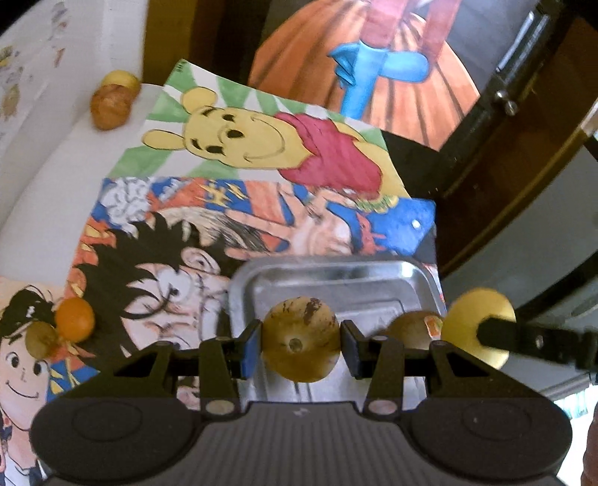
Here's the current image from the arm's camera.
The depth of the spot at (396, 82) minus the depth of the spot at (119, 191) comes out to 32.8 cm.
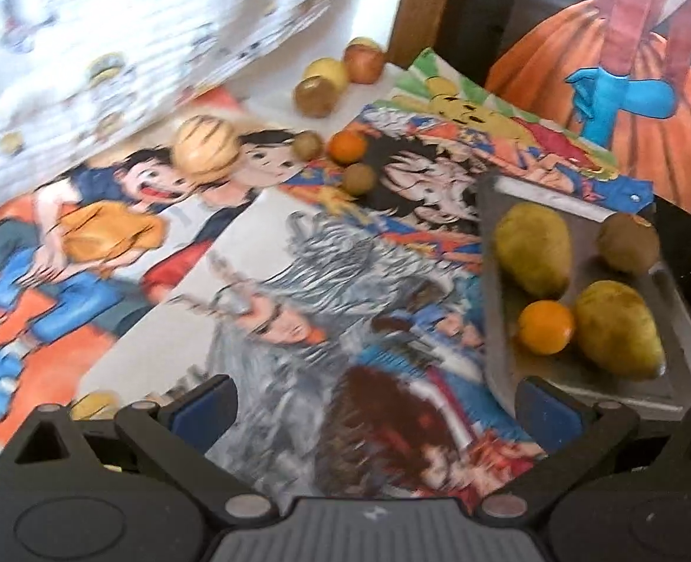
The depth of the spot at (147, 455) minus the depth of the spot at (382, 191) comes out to -28.8 cm.
